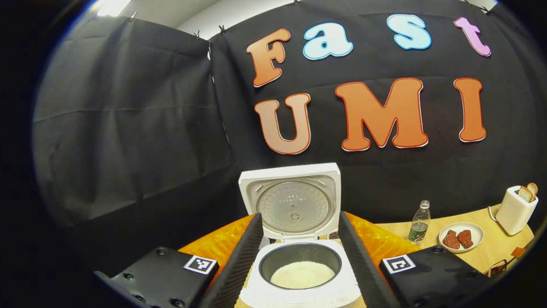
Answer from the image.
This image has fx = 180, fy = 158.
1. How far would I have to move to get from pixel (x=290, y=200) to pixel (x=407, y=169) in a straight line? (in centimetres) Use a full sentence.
Pixel (x=407, y=169) lies at a distance from pixel (x=290, y=200) of about 51.2 cm.
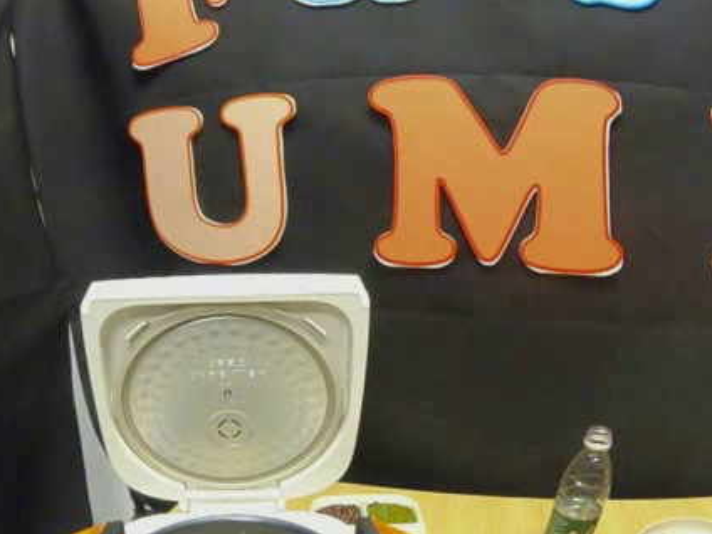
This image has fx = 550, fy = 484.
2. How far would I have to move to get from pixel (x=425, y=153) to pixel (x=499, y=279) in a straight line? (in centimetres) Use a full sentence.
Pixel (x=499, y=279) lies at a distance from pixel (x=425, y=153) of about 23.0 cm.
